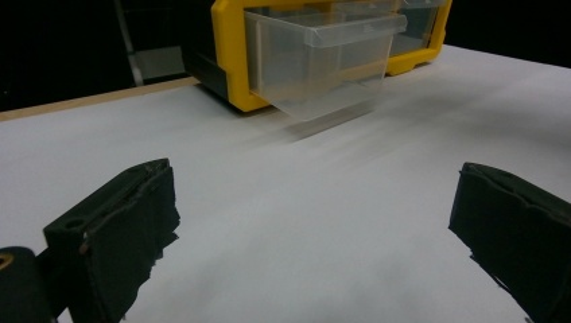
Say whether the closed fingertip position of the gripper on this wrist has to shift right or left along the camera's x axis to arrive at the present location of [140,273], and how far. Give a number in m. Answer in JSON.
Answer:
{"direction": "left", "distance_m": 0.046}

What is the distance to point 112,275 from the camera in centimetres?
6.3

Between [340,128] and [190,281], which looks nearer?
[190,281]

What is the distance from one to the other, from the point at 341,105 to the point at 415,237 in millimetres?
151

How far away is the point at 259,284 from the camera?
15.6 cm

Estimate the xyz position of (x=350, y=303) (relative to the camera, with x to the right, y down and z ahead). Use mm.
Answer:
(33, 72, 147)

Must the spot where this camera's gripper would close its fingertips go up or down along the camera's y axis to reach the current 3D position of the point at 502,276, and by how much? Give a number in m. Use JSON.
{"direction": "down", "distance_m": 0.022}

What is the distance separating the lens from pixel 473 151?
0.880 ft

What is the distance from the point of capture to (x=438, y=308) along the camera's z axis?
0.145m

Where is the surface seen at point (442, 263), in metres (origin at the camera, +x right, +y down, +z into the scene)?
(0.090, 0.058, 0.167)

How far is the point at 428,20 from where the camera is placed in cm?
46.2

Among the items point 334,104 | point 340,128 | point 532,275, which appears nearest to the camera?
point 532,275

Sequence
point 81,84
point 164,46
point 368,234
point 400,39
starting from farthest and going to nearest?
point 164,46
point 81,84
point 400,39
point 368,234

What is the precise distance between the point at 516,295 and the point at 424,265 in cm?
10.1

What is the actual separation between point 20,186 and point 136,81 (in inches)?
57.84

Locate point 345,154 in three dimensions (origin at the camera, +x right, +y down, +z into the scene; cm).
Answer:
(5.4, -0.7, 26.3)

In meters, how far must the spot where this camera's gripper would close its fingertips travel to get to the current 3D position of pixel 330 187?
0.113

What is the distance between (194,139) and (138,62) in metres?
1.447

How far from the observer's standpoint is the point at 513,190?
7.1 centimetres

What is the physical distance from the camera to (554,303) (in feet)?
0.205

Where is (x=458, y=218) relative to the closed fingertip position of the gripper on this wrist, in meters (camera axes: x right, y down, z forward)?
(0.043, 0.010, -0.026)

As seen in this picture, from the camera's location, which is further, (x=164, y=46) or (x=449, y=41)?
(x=164, y=46)

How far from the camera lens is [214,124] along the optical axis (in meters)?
0.310

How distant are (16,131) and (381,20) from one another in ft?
1.220

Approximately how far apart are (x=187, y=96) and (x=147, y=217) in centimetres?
33.1

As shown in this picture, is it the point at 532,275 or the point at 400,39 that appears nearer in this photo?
the point at 532,275

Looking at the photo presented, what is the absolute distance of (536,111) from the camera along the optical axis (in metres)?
0.344
